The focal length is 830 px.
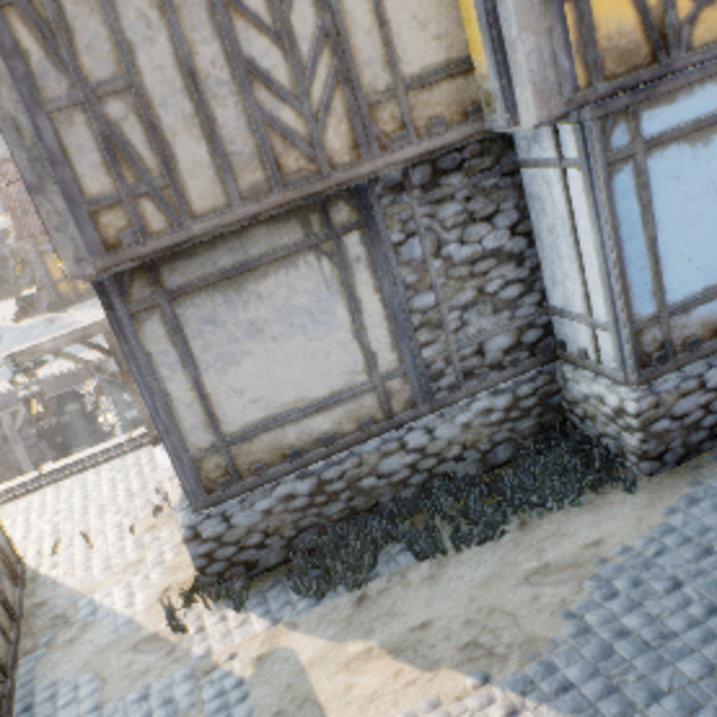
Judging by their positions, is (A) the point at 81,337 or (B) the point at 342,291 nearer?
(B) the point at 342,291

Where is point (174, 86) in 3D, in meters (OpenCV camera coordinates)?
(-1.71, -2.47, 8.05)

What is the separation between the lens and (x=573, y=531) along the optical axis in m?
8.71

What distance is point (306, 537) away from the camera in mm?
9857

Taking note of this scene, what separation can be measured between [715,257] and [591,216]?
1559 millimetres

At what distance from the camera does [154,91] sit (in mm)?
7993

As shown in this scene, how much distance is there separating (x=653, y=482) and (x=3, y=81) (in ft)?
25.0

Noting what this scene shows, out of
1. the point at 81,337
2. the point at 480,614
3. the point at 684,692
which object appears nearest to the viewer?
the point at 684,692

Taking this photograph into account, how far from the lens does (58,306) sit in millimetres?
33239

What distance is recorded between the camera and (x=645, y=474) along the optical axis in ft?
30.5

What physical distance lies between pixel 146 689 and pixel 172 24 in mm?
6481

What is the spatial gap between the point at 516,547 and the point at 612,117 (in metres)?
4.44

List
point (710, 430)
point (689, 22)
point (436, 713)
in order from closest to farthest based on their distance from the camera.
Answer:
point (436, 713)
point (689, 22)
point (710, 430)

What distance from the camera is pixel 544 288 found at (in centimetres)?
1041

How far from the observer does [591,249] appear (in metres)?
9.14

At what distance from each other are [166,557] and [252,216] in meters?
5.01

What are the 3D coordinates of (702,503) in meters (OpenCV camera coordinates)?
(3.58, 1.55, 8.52)

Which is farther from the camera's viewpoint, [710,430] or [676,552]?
[710,430]

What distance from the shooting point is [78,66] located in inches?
304

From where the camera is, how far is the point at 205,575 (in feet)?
31.3

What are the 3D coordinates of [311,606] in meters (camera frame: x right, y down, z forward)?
(-0.51, 2.76, 8.82)

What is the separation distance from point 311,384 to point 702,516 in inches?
176

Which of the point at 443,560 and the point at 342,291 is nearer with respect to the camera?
the point at 443,560
